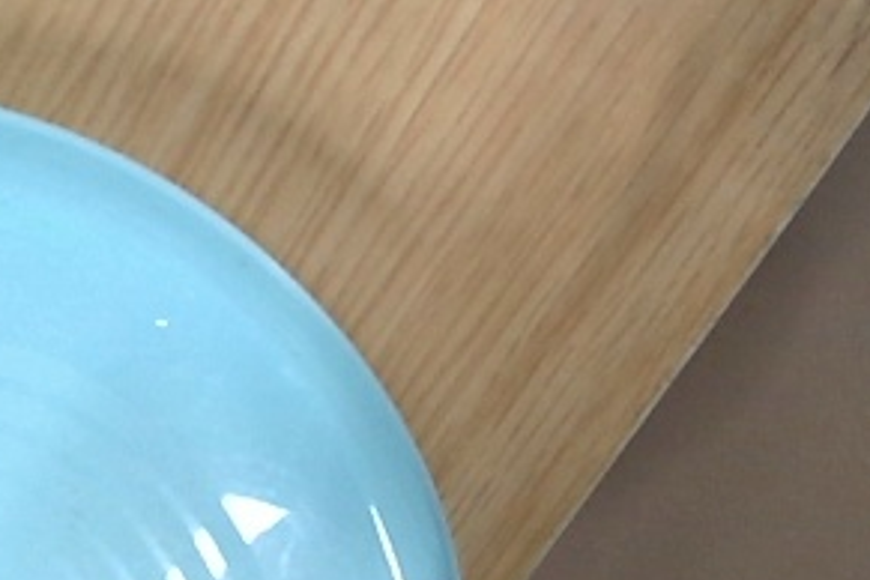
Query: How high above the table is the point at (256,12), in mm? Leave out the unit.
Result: 158
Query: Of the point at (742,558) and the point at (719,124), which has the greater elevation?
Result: point at (719,124)
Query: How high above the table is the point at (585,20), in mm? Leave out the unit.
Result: 157
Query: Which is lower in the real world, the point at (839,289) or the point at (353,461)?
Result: point at (839,289)
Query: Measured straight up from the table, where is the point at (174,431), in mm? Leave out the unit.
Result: 166
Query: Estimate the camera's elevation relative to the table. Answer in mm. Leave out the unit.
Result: 320
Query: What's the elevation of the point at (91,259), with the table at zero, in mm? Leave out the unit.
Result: 170
